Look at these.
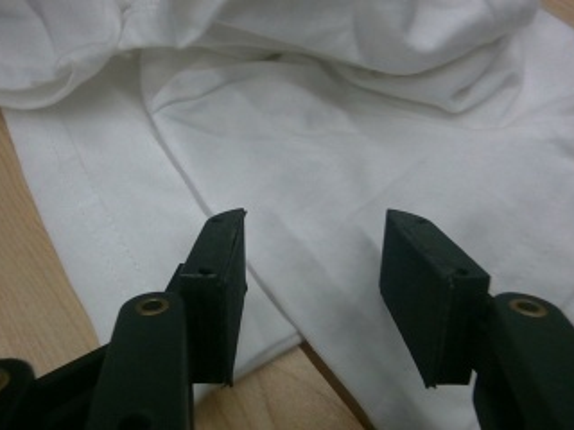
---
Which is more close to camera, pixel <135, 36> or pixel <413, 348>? Pixel <413, 348> is closer to the camera.
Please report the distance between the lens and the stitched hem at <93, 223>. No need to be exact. Somewhere near 5 inches.
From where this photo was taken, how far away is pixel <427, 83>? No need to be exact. 5 inches or so.
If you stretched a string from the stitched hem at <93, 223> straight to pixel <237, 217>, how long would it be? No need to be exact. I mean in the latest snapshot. 2 inches
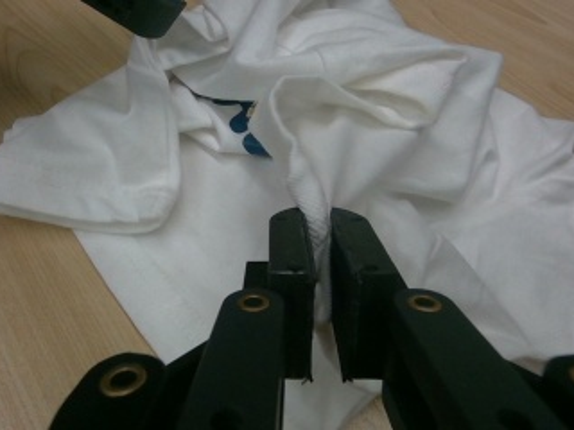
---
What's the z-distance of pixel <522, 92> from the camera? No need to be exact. The camera is 9 inches from pixel <522, 92>.
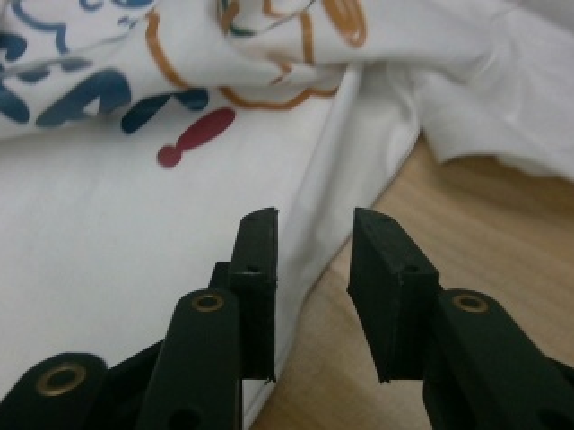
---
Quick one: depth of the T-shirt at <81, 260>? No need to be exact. Looks like 5 inches.
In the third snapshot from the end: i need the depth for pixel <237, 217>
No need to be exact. 4 inches from the camera.
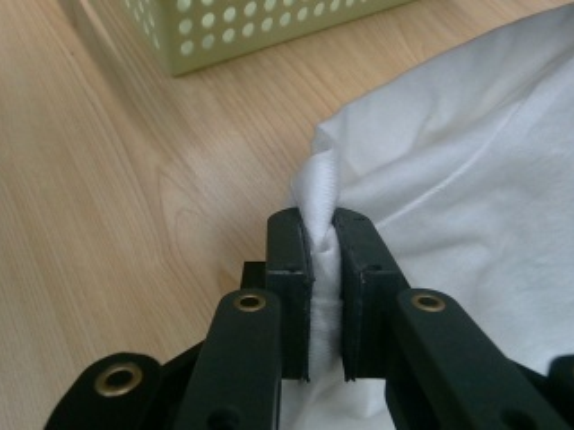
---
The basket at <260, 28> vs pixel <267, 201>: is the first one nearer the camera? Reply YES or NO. NO.
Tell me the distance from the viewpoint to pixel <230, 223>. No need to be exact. Looks like 8 inches.
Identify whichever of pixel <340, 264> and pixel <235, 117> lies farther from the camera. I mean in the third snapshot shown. It would be pixel <235, 117>.
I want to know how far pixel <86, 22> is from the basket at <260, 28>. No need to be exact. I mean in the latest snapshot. Close to 5 inches.
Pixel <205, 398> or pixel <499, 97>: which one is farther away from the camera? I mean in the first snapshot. Pixel <499, 97> is the farther one.
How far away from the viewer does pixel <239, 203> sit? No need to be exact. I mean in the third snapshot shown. 5 inches.
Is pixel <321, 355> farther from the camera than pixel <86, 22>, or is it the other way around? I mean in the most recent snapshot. Pixel <86, 22> lies farther out.
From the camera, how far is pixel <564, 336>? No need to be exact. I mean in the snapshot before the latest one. Depth: 5 inches.
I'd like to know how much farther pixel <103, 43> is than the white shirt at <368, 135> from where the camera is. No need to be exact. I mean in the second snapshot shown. My estimate is 4 inches.
